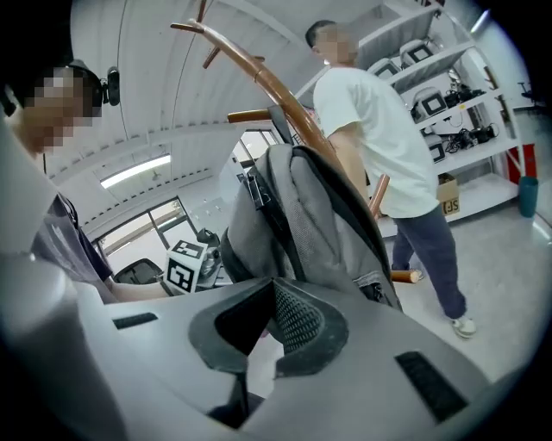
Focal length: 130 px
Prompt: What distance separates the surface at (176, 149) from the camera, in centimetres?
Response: ~206.5 cm

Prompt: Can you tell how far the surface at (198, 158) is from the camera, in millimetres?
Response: ~2911 mm

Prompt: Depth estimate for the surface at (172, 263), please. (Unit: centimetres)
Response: ~17.5 cm

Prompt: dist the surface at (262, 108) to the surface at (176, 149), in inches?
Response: ~77.1 in

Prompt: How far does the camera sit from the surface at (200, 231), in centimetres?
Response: ~157.8 cm

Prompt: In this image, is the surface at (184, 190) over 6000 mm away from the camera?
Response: No

